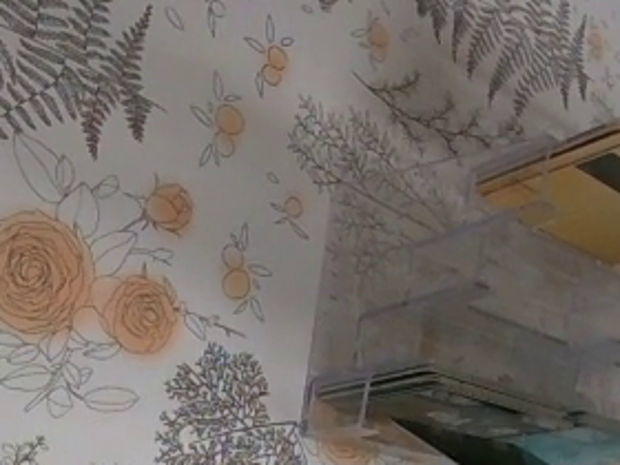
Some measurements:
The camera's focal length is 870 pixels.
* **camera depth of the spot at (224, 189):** 0.320 metres
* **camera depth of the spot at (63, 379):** 0.267 metres
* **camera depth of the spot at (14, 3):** 0.273 metres
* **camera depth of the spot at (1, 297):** 0.256 metres
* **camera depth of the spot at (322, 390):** 0.333 metres
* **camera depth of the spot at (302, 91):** 0.353 metres
